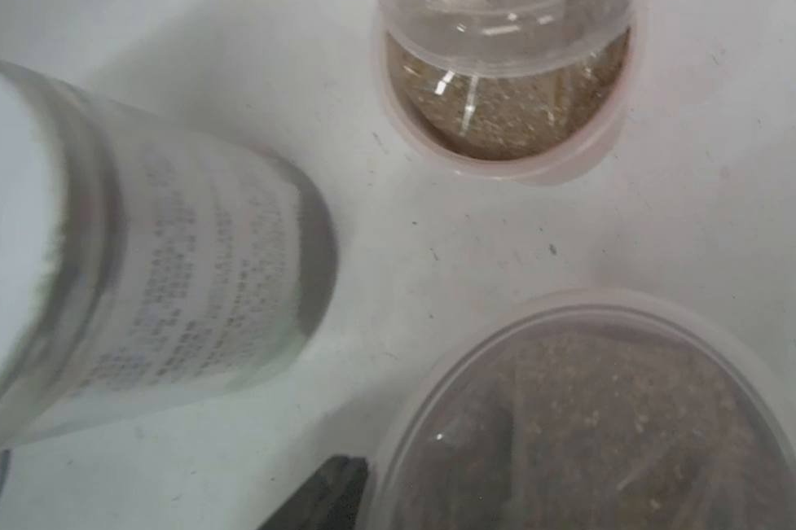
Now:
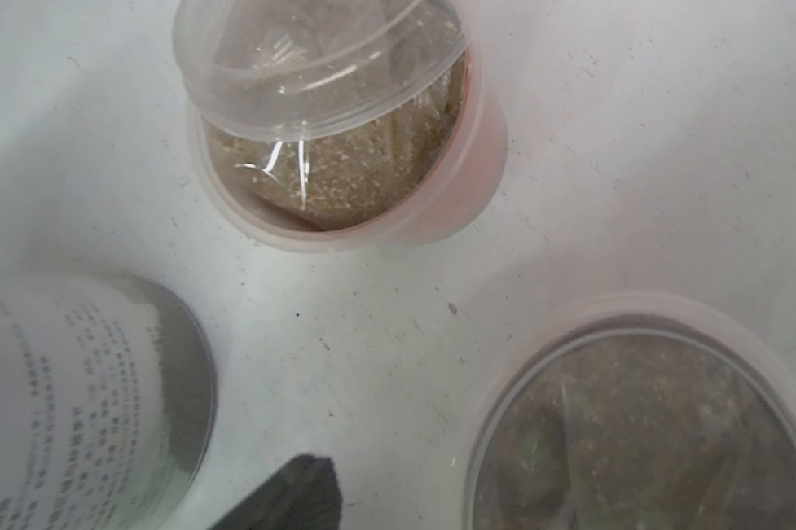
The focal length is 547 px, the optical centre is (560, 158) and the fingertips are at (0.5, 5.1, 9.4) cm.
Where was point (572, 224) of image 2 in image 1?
[675, 198]
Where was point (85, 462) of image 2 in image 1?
[244, 307]
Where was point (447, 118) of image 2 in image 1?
[597, 81]
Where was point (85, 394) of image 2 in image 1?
[251, 250]
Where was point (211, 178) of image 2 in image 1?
[386, 87]
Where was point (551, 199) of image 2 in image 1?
[659, 170]
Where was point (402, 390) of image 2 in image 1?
[497, 310]
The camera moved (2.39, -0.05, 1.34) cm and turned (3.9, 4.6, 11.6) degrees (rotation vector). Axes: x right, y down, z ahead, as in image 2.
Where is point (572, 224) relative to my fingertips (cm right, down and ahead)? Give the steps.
In image 1: (675, 198)
Lens distortion: small
With the camera's turn undone = (675, 198) rotated by (-3.9, -4.6, -11.6) degrees = (640, 215)
Shift in x = 640 − 572 = 68 px
Pixels from centre = 640 − 560 = 80 px
Depth = (focal length × move right − pixels from centre × move ahead) ÷ shift = (547 × 2.39 − 80 × 1.34) ÷ 68 = (1307.33 − 107.2) ÷ 68 = 1200.13 ÷ 68 = 17.6 cm
Right of the camera = (x − centre x) × depth ÷ focal length = (572 − 560) × 17.6 ÷ 547 = 0.4 cm
Down from the camera = (y − centre y) × depth ÷ focal length = (224 − 158) × 17.6 ÷ 547 = 2.1 cm
Offset = (right, down, depth) − fingertips = (0.4, 2.1, 17.6) − (0.5, 5.1, 9.4) = (-0.1, -3.0, 8.2) cm
Between the fingers? no
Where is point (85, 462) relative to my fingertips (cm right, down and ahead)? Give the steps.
In image 1: (244, 307)
Lens distortion: small
With the camera's turn undone = (244, 307) rotated by (-3.9, -4.6, -11.6) degrees = (217, 427)
Shift in x = 217 − 85 = 132 px
Pixels from centre = 217 − 560 = -343 px
Depth = (focal length × move right − pixels from centre × move ahead) ÷ shift = (547 × 2.39 − (-343) × 1.34) ÷ 132 = (1307.33 − (-459.62)) ÷ 132 = 1766.95 ÷ 132 = 13.4 cm
Right of the camera ≈ -11.8 cm
Down from the camera ≈ 7.0 cm
Offset = (right, down, depth) − fingertips = (-11.8, 7.0, 13.4) − (0.5, 5.1, 9.4) = (-12.3, 1.9, 4.0) cm
Between the fingers? no
